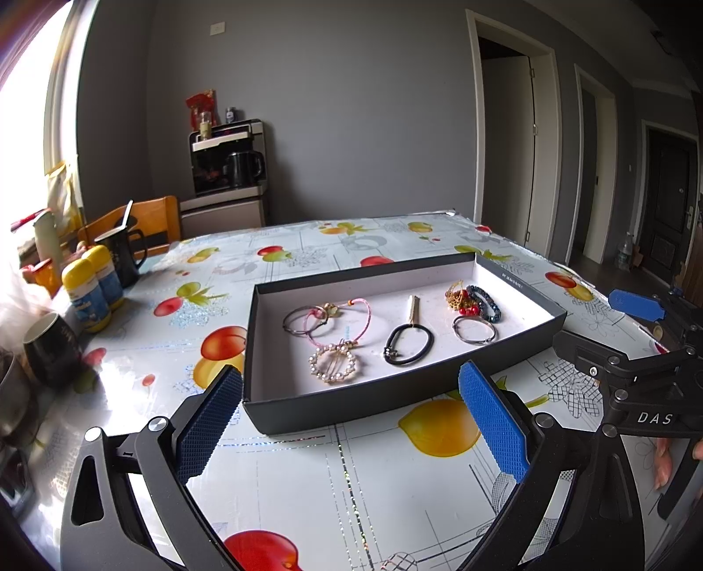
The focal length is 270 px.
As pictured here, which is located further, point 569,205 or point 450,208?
point 569,205

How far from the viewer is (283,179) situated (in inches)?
52.27

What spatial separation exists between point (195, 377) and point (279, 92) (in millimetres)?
1439

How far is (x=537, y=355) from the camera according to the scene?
0.716ft

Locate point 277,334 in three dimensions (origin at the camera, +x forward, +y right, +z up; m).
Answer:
(0.273, -0.077, -0.046)

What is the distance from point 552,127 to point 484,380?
2.483 m

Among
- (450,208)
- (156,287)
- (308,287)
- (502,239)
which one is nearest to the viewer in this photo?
(308,287)

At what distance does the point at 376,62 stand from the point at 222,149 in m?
0.957

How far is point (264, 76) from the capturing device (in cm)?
103.2

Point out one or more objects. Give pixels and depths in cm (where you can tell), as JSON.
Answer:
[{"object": "dark cup", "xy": [50, 348]}, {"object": "dark blue bead bracelet", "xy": [483, 303]}, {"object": "black mug", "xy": [120, 255], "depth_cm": 38.3}, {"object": "black hair tie", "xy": [409, 343]}, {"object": "silver bangle", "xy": [474, 329]}, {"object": "wooden chair", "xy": [145, 221], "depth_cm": 60.8}]

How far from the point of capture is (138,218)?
0.600 meters

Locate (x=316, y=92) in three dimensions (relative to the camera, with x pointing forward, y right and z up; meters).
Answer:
(1.137, -0.189, 1.039)

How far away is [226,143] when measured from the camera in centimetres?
108.4

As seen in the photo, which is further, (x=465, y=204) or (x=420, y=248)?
(x=465, y=204)

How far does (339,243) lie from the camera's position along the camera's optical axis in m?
0.520

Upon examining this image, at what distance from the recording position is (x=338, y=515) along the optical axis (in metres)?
0.118

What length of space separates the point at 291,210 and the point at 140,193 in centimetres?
87.6

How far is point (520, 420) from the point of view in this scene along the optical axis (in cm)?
6.6
